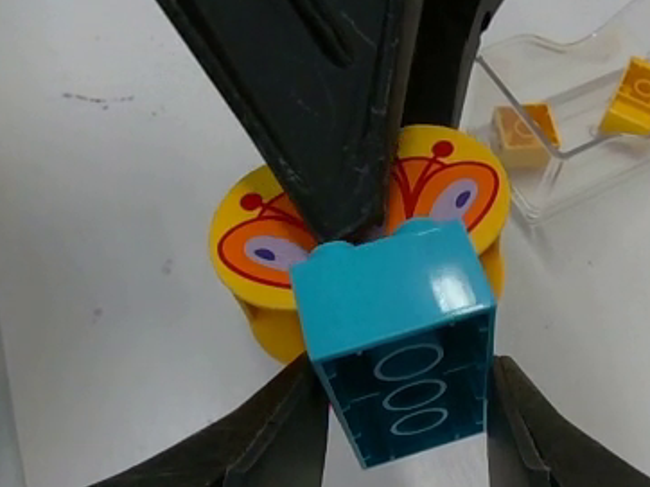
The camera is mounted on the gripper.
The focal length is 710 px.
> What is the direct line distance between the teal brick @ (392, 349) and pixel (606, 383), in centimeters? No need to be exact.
26 centimeters.
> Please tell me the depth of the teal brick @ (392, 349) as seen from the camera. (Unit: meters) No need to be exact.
0.12 meters.
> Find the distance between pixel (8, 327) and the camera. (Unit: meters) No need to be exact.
0.37 meters.
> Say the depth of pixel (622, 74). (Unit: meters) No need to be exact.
0.42 meters.
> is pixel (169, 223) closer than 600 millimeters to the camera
Yes.
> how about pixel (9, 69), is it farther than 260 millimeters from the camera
Yes.
